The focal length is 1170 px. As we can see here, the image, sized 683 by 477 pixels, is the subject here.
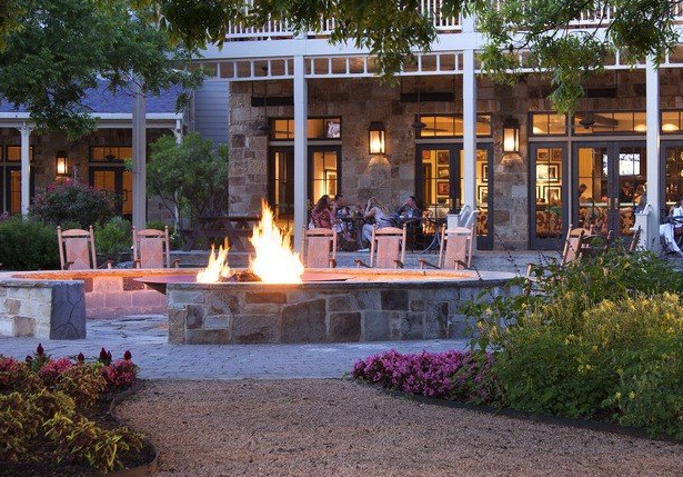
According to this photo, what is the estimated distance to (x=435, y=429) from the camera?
6.64 m

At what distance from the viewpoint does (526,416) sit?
7000 millimetres

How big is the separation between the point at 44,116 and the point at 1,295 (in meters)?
8.76

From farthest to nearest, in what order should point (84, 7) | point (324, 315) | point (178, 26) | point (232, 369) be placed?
point (84, 7)
point (324, 315)
point (232, 369)
point (178, 26)

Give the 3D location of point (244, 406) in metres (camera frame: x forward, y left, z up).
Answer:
(7.35, 0.60, -1.04)

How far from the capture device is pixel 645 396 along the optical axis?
20.9 ft

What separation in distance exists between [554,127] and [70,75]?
924cm

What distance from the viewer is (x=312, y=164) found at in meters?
24.1

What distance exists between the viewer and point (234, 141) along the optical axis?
24.0m

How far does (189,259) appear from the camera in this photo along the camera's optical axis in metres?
20.1

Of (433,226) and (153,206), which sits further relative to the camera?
(153,206)

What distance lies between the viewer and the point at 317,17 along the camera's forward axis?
8087 millimetres

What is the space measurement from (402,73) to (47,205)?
6927 millimetres

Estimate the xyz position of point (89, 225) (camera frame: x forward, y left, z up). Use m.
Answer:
(21.65, 4.62, 0.25)

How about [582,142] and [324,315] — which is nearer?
[324,315]

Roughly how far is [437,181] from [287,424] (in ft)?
55.3

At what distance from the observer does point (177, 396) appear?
773cm

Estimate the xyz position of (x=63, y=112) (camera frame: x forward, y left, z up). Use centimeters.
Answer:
(2007, 473, 215)

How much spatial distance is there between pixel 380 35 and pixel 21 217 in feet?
45.7

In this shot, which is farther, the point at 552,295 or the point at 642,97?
the point at 642,97

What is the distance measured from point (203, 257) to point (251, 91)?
4.88 m

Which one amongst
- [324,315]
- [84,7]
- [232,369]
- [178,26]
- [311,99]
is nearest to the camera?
[178,26]

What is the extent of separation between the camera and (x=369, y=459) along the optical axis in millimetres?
5867
